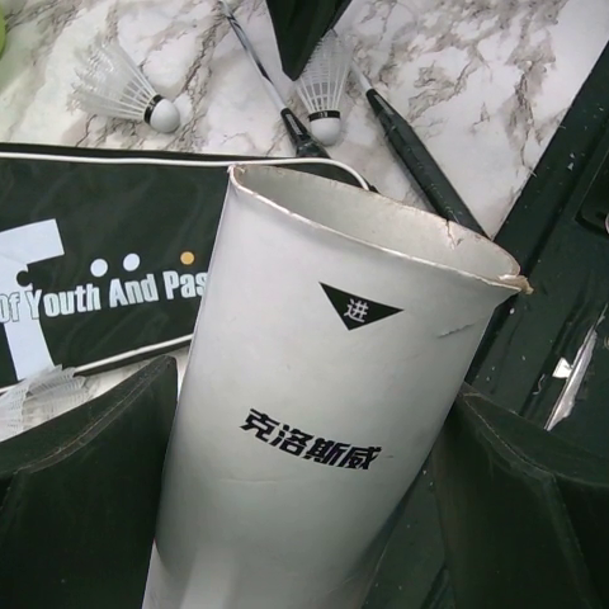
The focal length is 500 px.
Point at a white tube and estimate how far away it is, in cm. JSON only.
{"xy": [335, 316], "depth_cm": 8.4}
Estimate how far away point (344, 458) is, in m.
0.09
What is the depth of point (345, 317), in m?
0.08
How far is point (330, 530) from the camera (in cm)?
9.7
